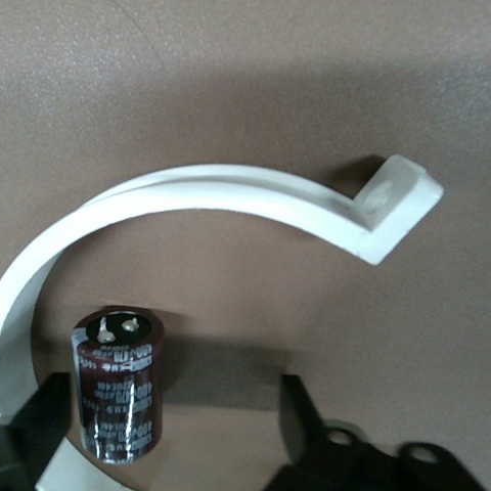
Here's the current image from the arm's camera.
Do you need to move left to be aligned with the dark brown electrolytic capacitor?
Yep
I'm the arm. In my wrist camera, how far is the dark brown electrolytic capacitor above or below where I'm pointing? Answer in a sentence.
To line the gripper up with the dark brown electrolytic capacitor in its own frame, it must move 24 mm up.
